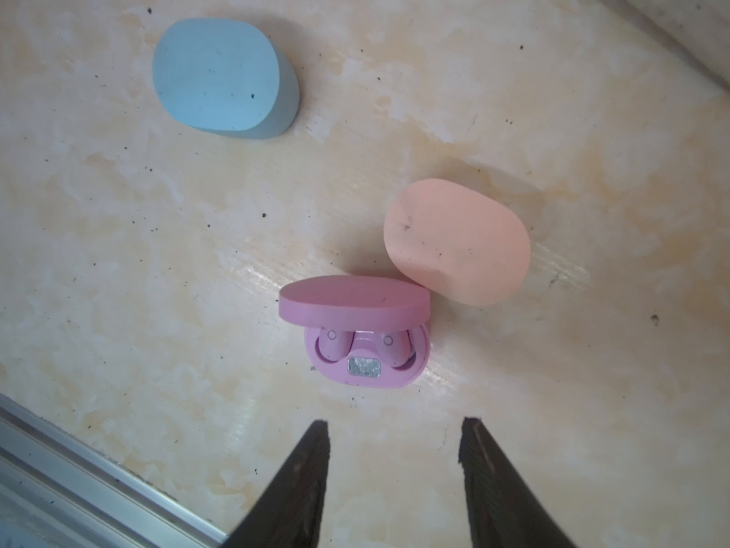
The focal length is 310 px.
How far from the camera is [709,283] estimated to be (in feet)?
0.389

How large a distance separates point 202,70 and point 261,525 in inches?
5.96

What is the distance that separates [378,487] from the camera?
0.573 ft

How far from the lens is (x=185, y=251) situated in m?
0.178

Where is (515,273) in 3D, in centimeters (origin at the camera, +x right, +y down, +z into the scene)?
(5.9, 0.0, 11.4)

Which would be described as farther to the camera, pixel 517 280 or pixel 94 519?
pixel 94 519

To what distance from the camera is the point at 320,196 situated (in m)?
0.154

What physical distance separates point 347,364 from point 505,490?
0.291 feet

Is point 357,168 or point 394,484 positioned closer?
point 357,168

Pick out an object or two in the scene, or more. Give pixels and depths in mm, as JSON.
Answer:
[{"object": "closed peach case", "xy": [456, 242], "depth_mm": 117}, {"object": "blue case", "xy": [224, 78], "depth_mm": 131}, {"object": "open lilac case", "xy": [378, 382], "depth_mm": 145}]

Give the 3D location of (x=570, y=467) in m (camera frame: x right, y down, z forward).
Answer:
(0.103, 0.090, 0.147)

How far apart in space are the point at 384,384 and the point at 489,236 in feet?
0.257

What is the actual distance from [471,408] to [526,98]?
138mm

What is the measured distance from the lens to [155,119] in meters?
0.169

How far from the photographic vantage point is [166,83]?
138mm

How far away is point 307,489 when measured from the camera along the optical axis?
0.265 feet

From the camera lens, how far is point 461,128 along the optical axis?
0.133 metres

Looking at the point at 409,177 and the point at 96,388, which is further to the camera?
the point at 96,388
